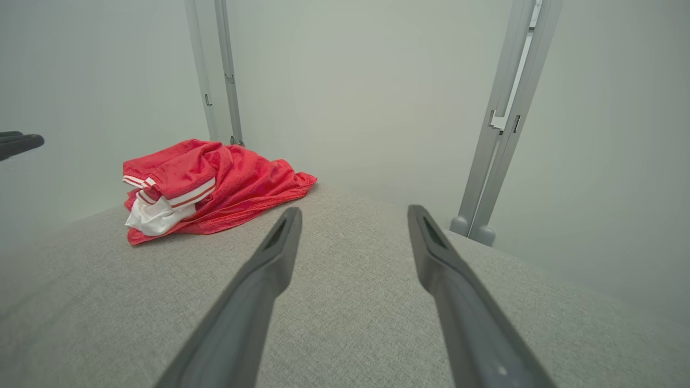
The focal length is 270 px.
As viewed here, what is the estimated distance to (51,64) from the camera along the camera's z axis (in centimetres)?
56.5

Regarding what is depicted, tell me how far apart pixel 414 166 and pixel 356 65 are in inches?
12.68

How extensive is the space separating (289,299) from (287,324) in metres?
0.027

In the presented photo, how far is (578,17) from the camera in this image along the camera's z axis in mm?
428

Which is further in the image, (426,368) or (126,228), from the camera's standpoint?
(126,228)

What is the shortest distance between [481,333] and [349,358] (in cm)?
18.3

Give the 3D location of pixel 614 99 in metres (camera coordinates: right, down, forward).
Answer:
(0.458, -0.160, 0.432)

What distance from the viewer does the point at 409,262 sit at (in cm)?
31.9

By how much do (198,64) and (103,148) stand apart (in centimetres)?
36.5

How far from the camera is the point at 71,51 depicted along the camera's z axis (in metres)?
0.587

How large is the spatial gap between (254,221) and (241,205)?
1.16 inches

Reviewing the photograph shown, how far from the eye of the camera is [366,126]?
77.6cm

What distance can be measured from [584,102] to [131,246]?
0.748 m

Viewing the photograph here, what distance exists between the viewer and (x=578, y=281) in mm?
550

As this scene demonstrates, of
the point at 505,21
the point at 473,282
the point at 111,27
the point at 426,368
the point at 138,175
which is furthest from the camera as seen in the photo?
the point at 111,27

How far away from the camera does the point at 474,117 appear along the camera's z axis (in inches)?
23.10

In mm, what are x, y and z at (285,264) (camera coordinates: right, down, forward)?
(-19, 23, 85)

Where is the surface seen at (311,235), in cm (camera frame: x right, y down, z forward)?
(-4.4, 5.6, 35.4)

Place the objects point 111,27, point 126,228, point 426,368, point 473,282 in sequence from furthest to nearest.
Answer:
point 111,27 > point 126,228 > point 426,368 > point 473,282

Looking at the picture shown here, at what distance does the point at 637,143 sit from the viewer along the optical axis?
0.428 meters

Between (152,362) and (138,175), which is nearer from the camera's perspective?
(152,362)

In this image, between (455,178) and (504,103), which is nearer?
(504,103)

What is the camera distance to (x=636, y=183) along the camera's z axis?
1.460ft
